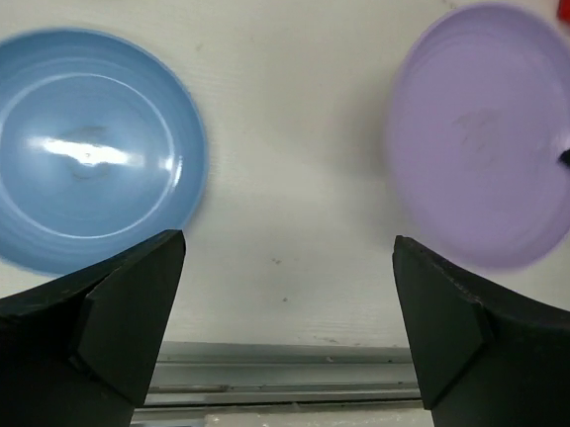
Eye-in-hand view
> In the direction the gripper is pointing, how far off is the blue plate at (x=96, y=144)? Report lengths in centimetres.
Around 15.8 centimetres
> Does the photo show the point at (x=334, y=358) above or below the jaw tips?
Below
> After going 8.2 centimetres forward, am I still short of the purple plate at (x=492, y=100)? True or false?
True
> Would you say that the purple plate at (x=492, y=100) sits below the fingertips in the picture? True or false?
False
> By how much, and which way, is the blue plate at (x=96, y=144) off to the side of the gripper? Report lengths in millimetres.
168 millimetres left
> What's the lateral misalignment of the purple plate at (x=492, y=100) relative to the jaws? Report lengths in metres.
0.152 metres right
